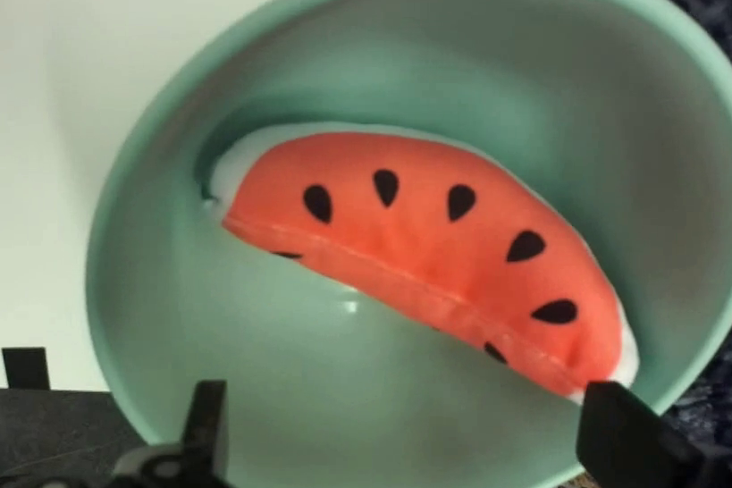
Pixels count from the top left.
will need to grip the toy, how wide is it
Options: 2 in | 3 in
2 in
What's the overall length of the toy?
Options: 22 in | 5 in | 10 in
5 in
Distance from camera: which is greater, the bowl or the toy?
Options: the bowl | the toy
the bowl
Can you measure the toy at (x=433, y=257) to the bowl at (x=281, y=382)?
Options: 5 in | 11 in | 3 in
3 in
